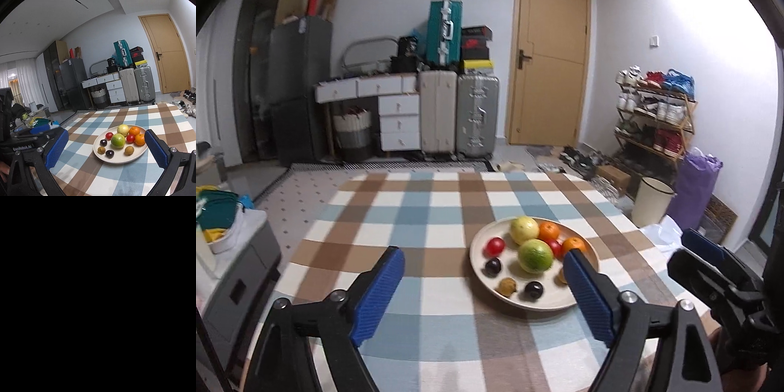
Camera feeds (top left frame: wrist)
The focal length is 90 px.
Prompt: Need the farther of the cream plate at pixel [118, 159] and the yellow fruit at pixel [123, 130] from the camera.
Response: yellow fruit

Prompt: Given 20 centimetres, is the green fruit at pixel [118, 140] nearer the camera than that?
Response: No

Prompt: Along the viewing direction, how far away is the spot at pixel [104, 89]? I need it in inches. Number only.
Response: 91.8

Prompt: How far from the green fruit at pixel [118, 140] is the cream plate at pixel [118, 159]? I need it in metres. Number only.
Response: 0.064

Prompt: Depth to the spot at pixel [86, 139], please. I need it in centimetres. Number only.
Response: 41.3

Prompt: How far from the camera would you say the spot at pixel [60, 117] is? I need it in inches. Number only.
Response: 103.6

